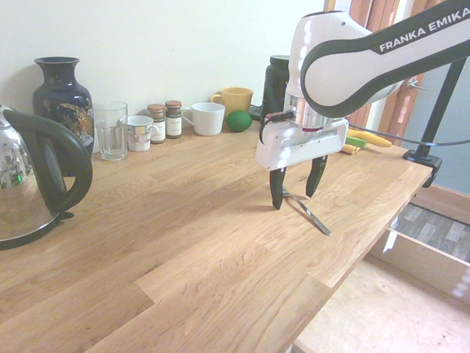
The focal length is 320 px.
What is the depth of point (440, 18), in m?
0.319
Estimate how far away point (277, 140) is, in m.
0.540
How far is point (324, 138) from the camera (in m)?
0.598
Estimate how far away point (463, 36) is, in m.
0.313
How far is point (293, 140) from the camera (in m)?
0.563
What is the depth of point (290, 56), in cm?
53.1
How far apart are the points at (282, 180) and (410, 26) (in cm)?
32.5
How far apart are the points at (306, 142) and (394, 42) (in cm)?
25.1
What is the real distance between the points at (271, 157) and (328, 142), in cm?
13.8
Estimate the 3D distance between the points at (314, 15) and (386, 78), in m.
0.176
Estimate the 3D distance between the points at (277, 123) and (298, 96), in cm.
5.6
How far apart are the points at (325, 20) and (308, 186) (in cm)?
32.9
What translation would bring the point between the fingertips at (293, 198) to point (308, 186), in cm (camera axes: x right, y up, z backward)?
3.4, 2.4, -1.4
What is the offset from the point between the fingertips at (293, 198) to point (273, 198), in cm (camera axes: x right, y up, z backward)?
-4.5, 0.5, 2.3
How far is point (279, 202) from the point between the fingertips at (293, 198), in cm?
5.1
